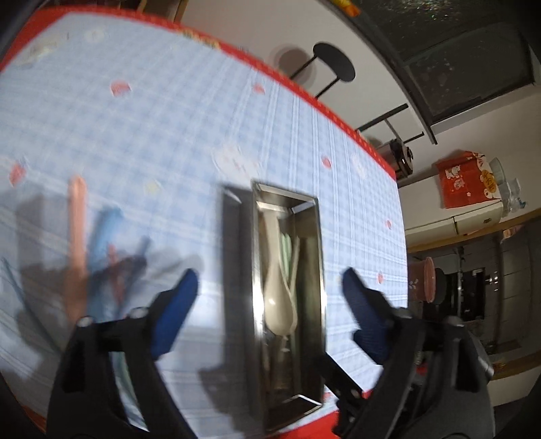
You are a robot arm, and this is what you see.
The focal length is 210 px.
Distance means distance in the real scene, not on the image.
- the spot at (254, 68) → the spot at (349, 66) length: 68.9 cm
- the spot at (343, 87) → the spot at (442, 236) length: 161.1 cm
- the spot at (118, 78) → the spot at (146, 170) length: 14.9 cm
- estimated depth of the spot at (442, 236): 148.5 cm
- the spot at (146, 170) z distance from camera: 18.2 cm
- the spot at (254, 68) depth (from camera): 32.7 cm
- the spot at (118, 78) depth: 16.8 cm
